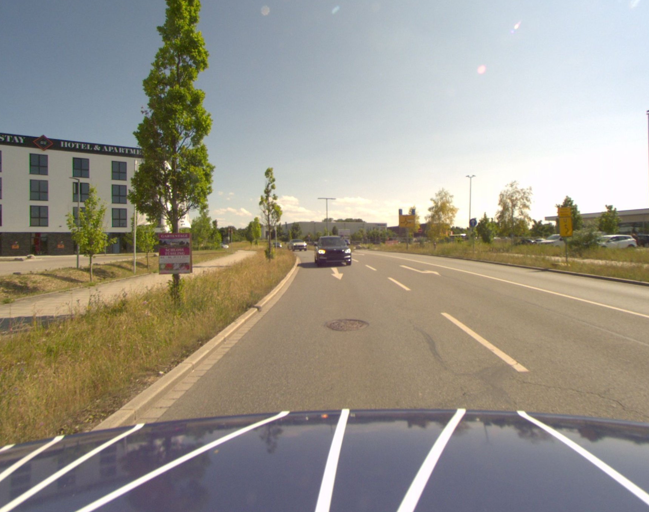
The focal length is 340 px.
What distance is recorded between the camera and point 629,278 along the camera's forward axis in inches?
430

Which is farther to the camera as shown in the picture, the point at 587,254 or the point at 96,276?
the point at 96,276

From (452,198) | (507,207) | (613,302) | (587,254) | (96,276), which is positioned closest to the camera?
(613,302)

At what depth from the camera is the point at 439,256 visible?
26.5m

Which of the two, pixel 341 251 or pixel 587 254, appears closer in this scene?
pixel 341 251

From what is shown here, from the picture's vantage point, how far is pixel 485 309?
7.33 metres

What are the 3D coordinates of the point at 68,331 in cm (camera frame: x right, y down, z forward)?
(-416, 122, 601)

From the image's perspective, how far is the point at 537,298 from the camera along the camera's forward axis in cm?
852

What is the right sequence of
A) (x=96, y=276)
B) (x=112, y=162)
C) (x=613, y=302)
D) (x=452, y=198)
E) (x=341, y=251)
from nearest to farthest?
(x=613, y=302) < (x=341, y=251) < (x=96, y=276) < (x=452, y=198) < (x=112, y=162)

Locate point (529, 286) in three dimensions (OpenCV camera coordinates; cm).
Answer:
(662, 95, 1055)

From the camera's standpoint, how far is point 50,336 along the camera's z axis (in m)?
5.88

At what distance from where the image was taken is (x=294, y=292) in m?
10.8

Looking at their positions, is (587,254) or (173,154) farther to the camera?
(587,254)

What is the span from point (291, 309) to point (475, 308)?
4.19 metres

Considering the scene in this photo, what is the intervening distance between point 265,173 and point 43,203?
128 ft

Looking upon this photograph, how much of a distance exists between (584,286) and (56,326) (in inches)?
548

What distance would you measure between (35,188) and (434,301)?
2073 inches

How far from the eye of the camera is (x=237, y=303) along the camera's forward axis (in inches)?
295

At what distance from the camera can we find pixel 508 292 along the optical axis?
9383mm

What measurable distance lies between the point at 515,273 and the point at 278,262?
12094 millimetres

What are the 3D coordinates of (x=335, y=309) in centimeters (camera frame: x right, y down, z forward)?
(30, 121, 794)

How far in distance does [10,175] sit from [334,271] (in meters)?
46.5

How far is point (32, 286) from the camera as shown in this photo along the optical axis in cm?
1862
